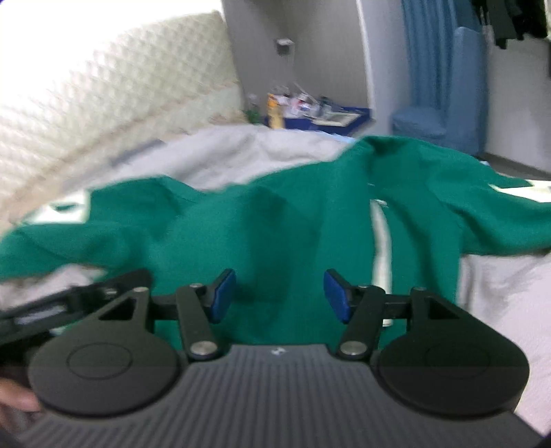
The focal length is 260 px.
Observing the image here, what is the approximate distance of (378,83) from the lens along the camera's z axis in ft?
3.658

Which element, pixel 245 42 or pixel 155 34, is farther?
pixel 245 42

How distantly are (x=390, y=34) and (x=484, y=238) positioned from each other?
1463 millimetres

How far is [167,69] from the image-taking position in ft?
2.600

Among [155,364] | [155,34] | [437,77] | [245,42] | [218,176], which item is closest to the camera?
[155,364]

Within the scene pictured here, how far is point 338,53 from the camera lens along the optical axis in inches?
42.24

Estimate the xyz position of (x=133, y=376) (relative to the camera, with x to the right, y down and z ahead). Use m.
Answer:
(-0.032, 0.035, 0.040)

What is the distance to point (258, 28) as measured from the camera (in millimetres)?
1037

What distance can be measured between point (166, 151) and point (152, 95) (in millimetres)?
396

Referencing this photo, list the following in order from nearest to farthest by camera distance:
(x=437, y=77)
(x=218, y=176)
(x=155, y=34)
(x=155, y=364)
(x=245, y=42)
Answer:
(x=155, y=364) < (x=218, y=176) < (x=155, y=34) < (x=245, y=42) < (x=437, y=77)

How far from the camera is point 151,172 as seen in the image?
540 mm

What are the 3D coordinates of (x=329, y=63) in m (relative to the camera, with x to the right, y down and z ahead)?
(0.267, -0.793, 1.135)

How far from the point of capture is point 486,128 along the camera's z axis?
1178 mm

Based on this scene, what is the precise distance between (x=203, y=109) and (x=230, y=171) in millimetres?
559

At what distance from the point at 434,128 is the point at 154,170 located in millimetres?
1251

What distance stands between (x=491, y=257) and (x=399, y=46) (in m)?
1.589

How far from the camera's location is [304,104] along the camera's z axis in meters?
1.243

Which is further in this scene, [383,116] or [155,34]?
[383,116]

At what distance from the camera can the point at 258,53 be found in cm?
109.4

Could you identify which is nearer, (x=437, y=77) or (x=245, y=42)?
(x=245, y=42)

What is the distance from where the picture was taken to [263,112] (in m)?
1.220

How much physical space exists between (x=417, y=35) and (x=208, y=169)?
1758 mm

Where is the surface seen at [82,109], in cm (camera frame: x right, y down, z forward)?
(-67.8, -36.7, 62.0)
